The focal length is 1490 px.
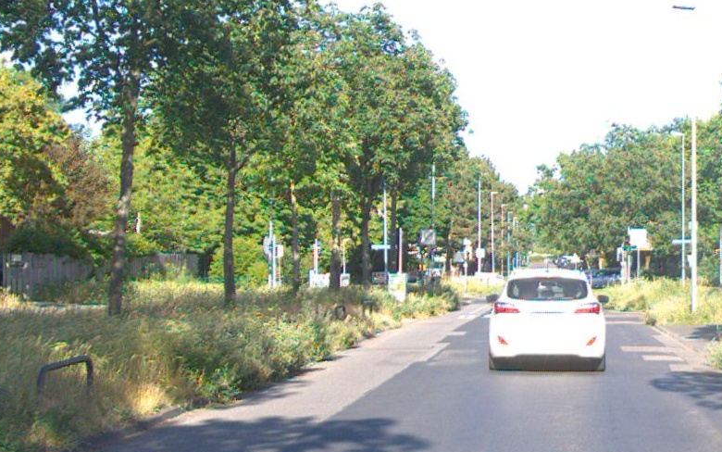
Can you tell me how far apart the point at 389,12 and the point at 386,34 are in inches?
30.1

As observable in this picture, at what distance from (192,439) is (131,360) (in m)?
3.48

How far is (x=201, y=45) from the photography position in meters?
23.3

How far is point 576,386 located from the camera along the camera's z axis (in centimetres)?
1953

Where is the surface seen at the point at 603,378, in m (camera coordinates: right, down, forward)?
(3.41, 2.04, 20.78)

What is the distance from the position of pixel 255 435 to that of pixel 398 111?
3438 cm

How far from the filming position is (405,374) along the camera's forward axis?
2235 centimetres

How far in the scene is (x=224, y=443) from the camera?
45.7ft

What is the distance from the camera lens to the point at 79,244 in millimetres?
52692

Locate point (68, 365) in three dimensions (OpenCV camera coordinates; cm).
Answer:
(-279, 128, 1487)

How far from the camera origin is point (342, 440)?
13614 millimetres

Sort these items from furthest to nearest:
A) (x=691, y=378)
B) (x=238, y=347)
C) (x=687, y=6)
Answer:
(x=687, y=6) → (x=691, y=378) → (x=238, y=347)

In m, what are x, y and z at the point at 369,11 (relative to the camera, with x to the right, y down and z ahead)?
(0.32, -6.99, 51.85)

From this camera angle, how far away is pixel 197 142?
3265cm

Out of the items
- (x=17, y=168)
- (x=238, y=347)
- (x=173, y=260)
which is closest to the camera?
(x=238, y=347)

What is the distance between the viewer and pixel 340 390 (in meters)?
19.8

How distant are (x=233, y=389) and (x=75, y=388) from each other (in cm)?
320

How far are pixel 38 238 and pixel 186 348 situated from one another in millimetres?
32632

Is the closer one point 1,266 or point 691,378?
point 691,378

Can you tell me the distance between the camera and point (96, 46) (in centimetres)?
2720

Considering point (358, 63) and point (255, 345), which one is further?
point (358, 63)

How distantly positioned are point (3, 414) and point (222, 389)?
6.96 meters

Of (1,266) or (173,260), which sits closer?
(1,266)
